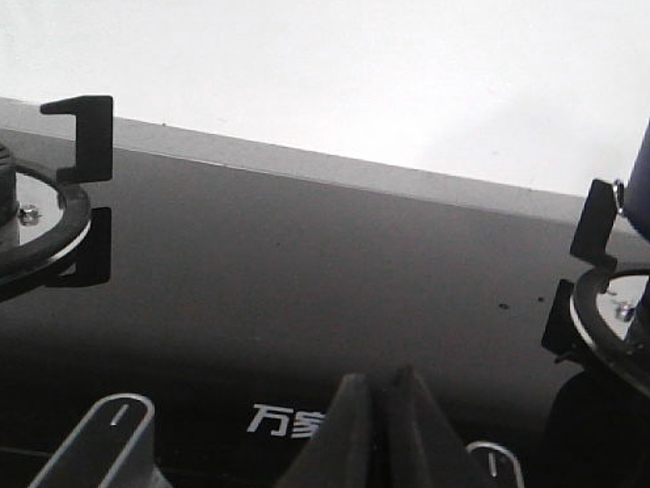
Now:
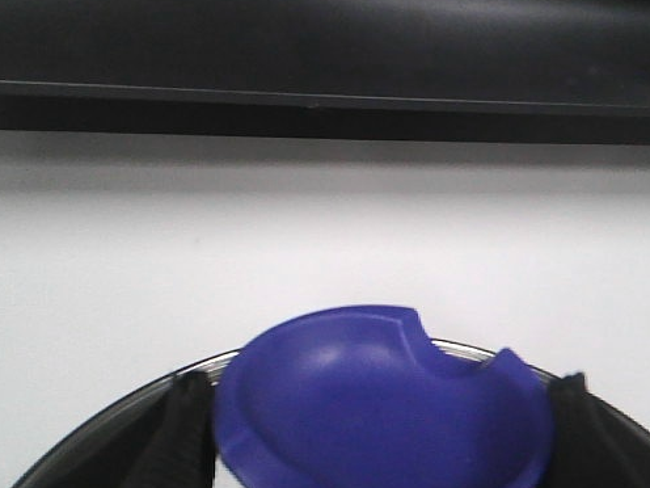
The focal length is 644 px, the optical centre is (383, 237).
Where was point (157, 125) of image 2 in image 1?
out of view
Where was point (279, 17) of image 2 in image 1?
out of view
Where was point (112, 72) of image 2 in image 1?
out of view
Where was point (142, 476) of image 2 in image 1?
on the gripper
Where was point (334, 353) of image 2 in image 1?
out of view
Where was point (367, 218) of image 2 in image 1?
out of view
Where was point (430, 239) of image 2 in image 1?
out of view
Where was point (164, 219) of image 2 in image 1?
out of view
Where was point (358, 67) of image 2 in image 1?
out of view
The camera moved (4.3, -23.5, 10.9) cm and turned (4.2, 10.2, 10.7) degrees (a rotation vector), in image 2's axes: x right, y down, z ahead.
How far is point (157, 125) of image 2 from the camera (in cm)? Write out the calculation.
Match in image 1: out of view, so can't triangulate
Depth ≈ 30.9 cm
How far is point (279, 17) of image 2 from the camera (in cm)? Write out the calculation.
Match in image 1: out of view, so can't triangulate
Depth ≈ 35.1 cm
